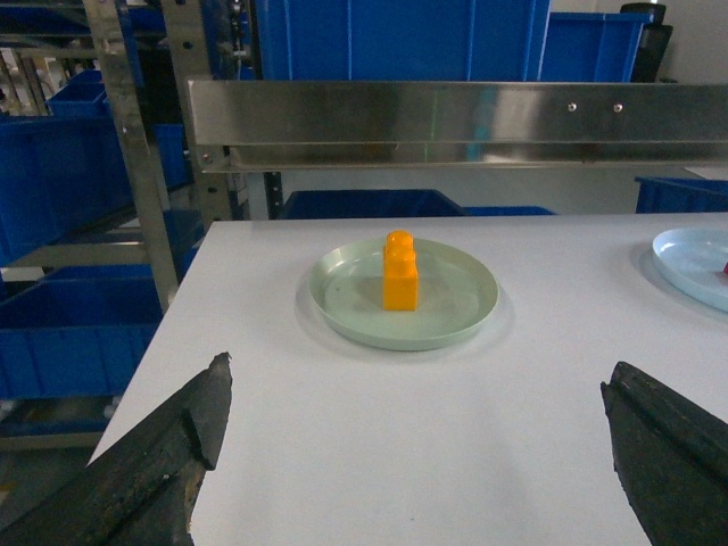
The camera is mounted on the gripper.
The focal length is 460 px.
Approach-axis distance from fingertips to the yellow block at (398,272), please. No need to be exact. 27 centimetres.
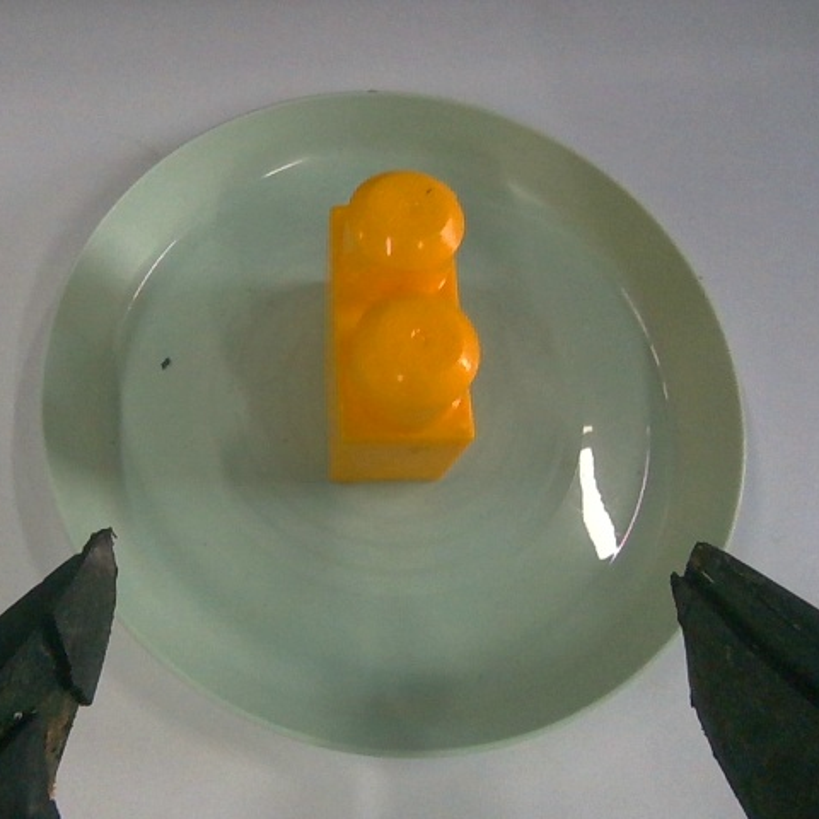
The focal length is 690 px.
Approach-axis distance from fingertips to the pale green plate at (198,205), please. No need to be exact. 14 centimetres.
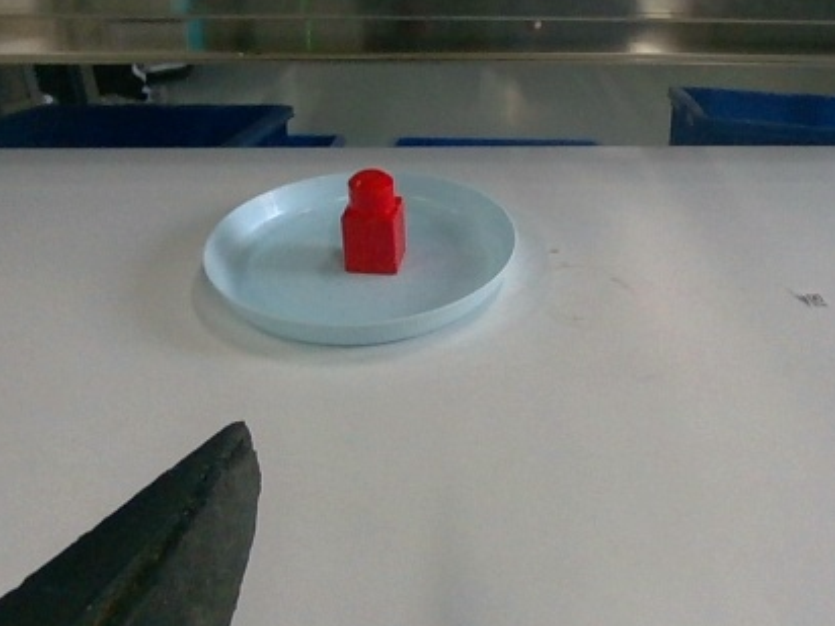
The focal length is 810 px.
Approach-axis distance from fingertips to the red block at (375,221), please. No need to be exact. 33 centimetres.
